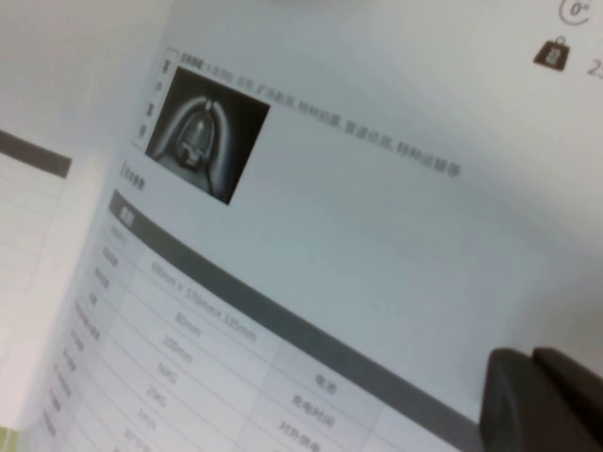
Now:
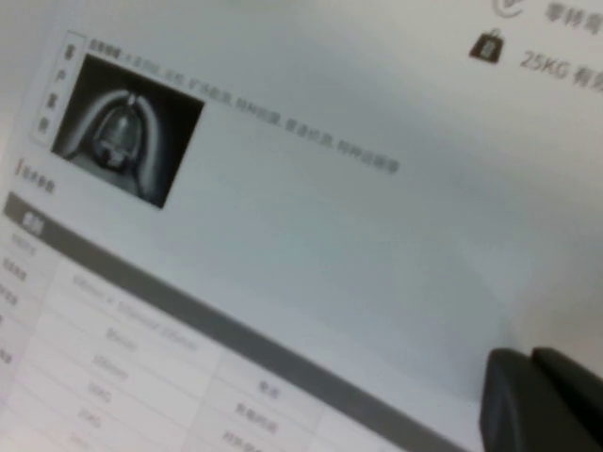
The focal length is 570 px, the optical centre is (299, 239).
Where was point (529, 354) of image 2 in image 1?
on the gripper
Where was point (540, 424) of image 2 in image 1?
on the gripper
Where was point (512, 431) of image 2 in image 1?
on the gripper
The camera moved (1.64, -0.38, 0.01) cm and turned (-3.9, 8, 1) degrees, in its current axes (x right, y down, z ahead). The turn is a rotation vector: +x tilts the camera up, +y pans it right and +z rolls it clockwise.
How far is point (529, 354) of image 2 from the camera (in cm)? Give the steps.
Match in image 1: it moves with the camera, so can't triangulate
Depth by eye ≈ 11.6 cm
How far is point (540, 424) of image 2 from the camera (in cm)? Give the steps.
Match in image 1: it moves with the camera, so can't triangulate
Depth by eye ≈ 8.8 cm
